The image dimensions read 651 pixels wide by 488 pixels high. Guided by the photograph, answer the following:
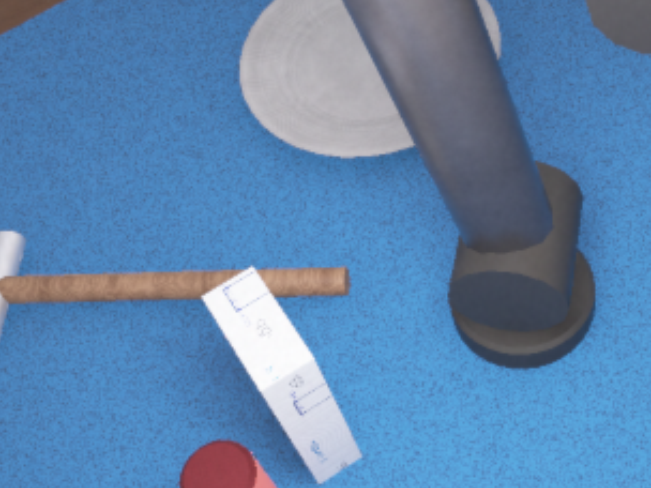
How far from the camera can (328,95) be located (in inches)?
41.30

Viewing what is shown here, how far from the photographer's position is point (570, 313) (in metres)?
0.833

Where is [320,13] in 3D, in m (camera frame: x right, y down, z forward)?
(-0.005, -0.235, 1.106)

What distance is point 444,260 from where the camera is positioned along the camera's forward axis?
0.925 meters

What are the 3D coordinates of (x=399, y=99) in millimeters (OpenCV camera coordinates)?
(44, -86, 640)

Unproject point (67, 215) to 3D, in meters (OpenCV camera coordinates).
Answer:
(-0.242, -0.027, 1.039)

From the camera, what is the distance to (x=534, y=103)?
39.26 inches

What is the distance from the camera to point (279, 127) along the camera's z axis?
3.356ft

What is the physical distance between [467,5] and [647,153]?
409 millimetres

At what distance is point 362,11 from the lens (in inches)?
22.75

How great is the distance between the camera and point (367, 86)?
1.045 m

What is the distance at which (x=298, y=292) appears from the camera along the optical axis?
0.919m

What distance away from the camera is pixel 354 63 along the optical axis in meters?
1.065
